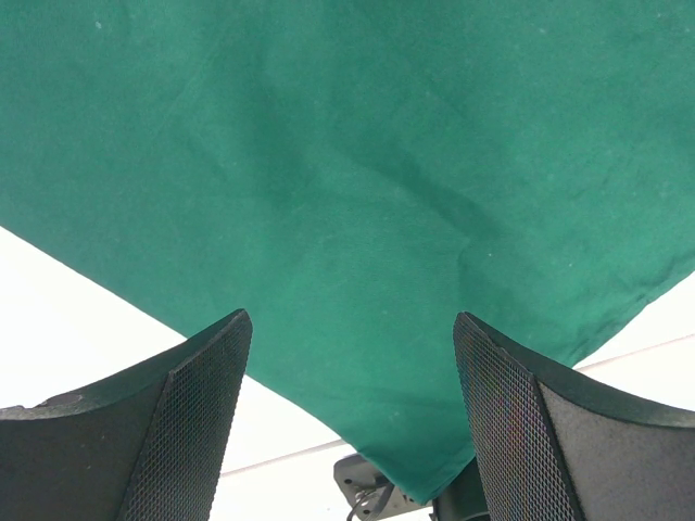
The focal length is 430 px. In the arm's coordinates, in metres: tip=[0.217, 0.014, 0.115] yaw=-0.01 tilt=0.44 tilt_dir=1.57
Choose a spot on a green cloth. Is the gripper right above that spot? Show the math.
Green cloth: pixel (358, 170)
Spot straight below the gripper: (354, 223)
Error right in the image ~ 0.003 m
Error up in the image ~ 0.031 m
Image right, in the arm's axes = (cos(yaw), sin(yaw)) = (cos(-0.01), sin(-0.01)) = (1.000, -0.010)
Image up, in the arm's axes = (-sin(yaw), cos(yaw)) = (0.010, 1.000)
Move = error right * image right + error up * image up = 0.003 * (1.000, -0.010) + 0.031 * (0.010, 1.000) = (0.003, 0.031) m
Goal = tip + move = (0.217, 0.014) + (0.003, 0.031) = (0.220, 0.045) m
Distance to move = sqrt(0.003**2 + 0.031**2) = 0.031 m
Lined up (within 0.02 m)? 0.031 >= 0.02, so no
